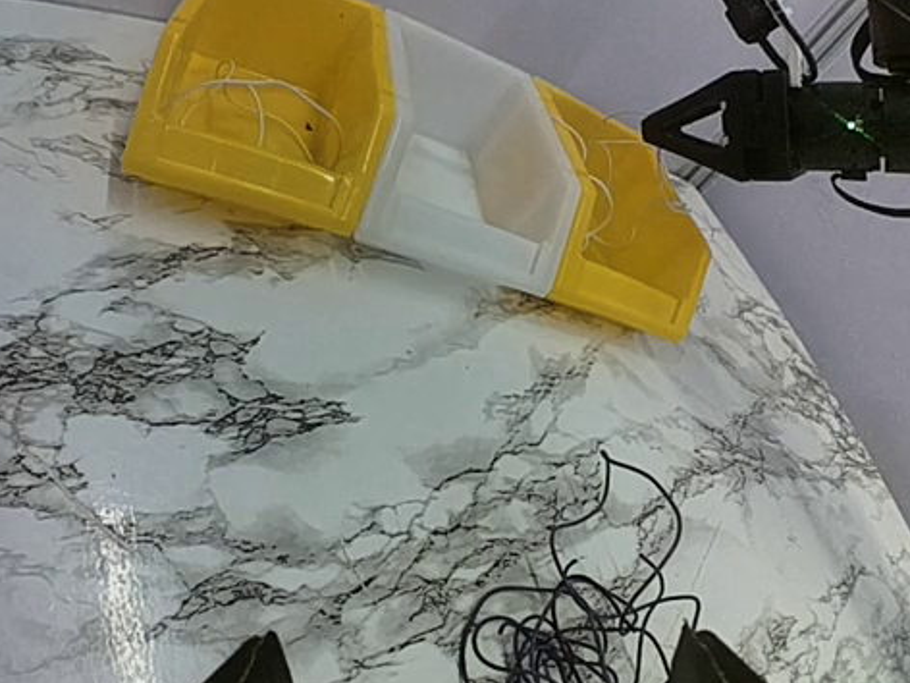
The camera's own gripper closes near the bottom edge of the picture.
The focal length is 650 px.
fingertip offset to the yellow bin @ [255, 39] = 15 cm left, 10 cm up, 37 cm forward.
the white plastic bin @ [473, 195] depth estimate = 45 cm.
